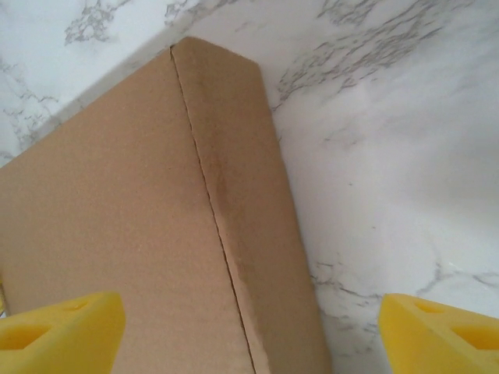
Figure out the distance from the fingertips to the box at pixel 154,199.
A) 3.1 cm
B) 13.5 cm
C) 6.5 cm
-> C
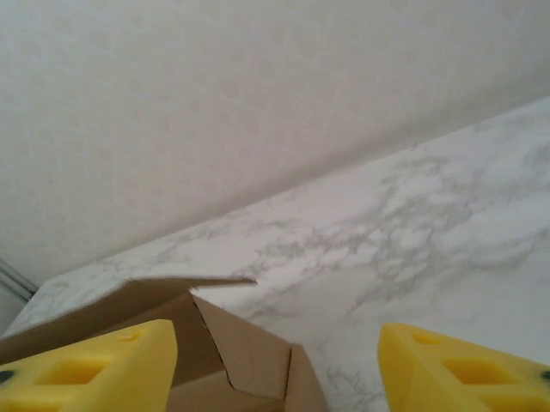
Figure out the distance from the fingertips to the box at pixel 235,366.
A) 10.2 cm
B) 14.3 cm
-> A
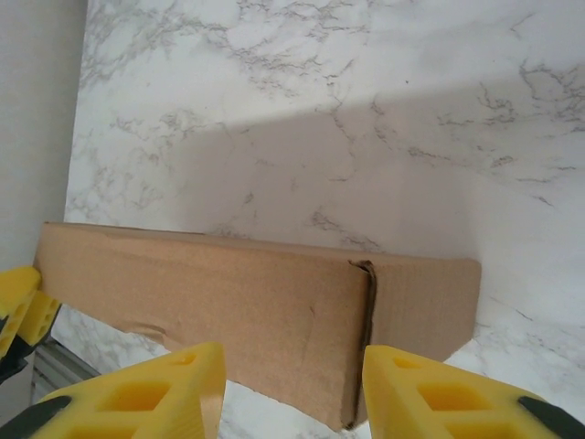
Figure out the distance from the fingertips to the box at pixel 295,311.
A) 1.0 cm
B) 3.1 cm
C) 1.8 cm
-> B
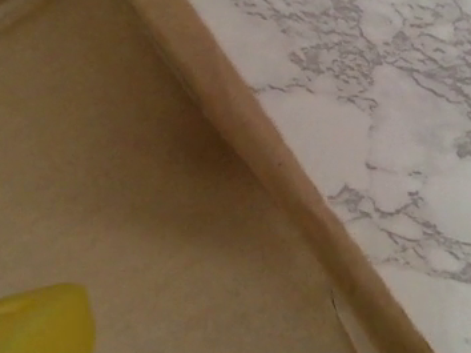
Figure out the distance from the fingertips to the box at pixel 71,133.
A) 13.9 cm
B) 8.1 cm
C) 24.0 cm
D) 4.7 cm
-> B
